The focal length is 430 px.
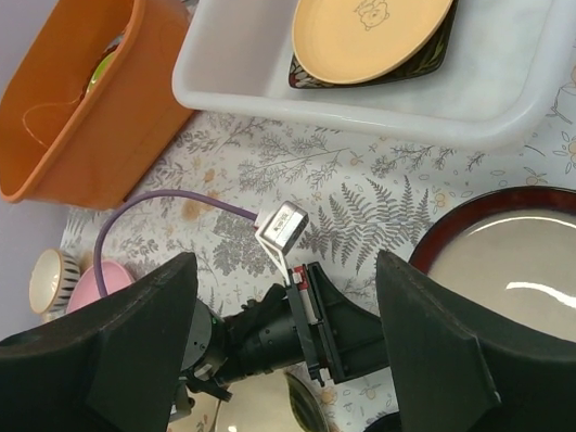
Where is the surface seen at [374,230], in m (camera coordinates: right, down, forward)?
(0.089, 0.015, 0.435)

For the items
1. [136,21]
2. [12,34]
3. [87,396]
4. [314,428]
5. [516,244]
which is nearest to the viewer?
[87,396]

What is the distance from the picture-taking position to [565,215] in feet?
1.101

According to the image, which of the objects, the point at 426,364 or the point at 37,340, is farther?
the point at 426,364

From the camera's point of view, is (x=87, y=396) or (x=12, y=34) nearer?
(x=87, y=396)

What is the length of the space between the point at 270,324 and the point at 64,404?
30.5 centimetres

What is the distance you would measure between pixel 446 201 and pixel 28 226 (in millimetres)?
782

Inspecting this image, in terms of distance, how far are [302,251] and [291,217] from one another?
112 millimetres

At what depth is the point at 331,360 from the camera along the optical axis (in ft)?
1.120

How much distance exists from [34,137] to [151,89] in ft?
1.118

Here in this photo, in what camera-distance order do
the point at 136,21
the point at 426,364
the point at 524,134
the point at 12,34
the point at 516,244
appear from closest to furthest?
the point at 426,364 < the point at 524,134 < the point at 516,244 < the point at 136,21 < the point at 12,34

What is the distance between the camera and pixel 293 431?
1.436ft

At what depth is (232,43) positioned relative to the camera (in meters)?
0.518

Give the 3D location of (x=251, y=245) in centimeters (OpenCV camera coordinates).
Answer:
(-4.6, 3.7, 53.2)

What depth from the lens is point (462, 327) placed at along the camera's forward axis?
82mm

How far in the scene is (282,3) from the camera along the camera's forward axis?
55.3cm

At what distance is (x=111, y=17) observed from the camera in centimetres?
72.0

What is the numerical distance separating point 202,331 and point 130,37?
376 millimetres

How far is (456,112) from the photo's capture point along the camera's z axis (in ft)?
1.326

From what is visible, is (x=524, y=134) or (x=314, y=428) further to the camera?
(x=314, y=428)

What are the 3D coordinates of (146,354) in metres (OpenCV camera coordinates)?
(-0.033, 0.032, 0.099)

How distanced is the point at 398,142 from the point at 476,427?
0.395 m

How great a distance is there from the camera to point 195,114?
662 millimetres
